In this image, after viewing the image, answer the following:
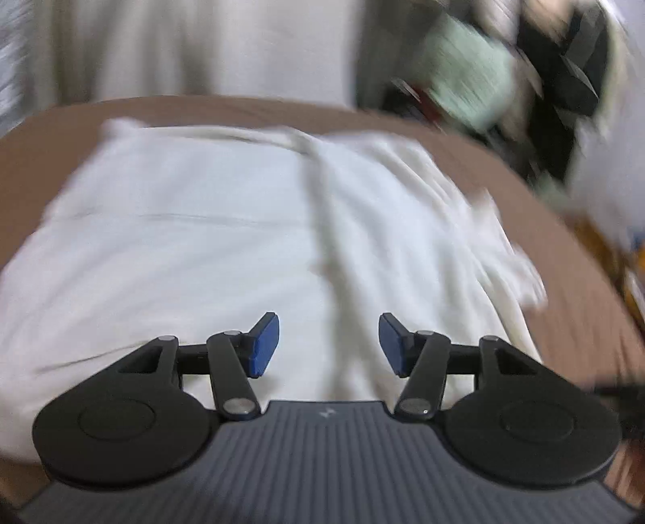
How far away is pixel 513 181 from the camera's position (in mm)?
676

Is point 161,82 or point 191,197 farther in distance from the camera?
point 161,82

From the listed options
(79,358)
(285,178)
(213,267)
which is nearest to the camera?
(79,358)

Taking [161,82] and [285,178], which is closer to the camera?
[285,178]

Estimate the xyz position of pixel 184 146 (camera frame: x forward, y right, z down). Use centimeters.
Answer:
(37.7, -20.2, -16.2)

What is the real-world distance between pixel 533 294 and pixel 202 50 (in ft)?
3.121

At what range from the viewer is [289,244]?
11.85 inches

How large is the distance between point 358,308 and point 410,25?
1.184 metres

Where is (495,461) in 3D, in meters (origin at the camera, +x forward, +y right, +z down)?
(0.042, 0.034, 0.040)

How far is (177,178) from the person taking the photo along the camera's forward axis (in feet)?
1.097

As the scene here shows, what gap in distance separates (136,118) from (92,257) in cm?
40.2

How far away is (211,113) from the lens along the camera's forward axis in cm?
53.1

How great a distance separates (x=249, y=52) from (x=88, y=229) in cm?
73.1

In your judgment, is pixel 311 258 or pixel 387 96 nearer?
pixel 311 258

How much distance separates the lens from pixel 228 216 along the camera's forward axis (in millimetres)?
312

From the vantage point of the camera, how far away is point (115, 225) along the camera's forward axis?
0.863 feet

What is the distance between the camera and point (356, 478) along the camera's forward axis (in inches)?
1.73

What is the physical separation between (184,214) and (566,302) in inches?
22.20

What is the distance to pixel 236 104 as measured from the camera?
58.7 centimetres

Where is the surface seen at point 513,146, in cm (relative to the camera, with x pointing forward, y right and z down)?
(133.4, 103.3, -61.4)

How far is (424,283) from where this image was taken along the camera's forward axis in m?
0.287

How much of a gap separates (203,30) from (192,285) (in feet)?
2.622

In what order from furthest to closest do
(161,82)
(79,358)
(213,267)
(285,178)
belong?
1. (161,82)
2. (285,178)
3. (213,267)
4. (79,358)
